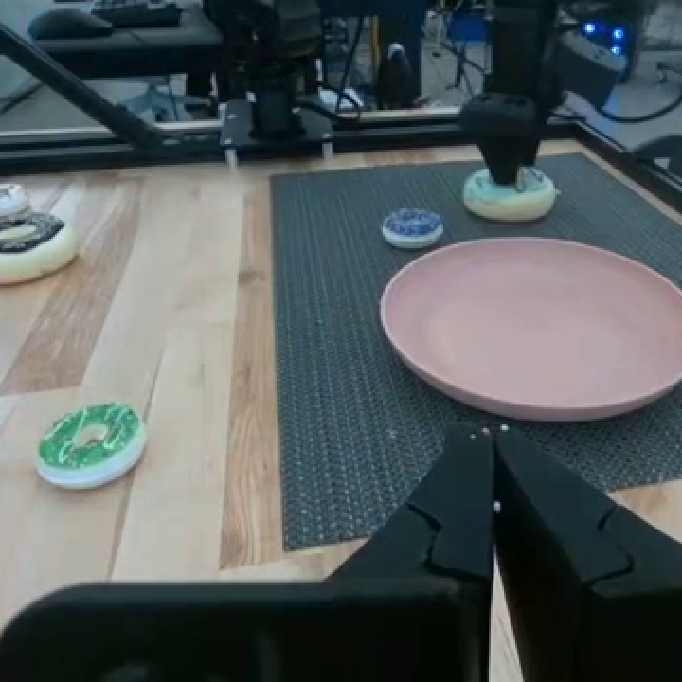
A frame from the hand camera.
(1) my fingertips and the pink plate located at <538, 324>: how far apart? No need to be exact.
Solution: about 303 mm
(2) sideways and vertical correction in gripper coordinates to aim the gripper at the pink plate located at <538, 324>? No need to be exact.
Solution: 60 mm to the right / 74 mm down
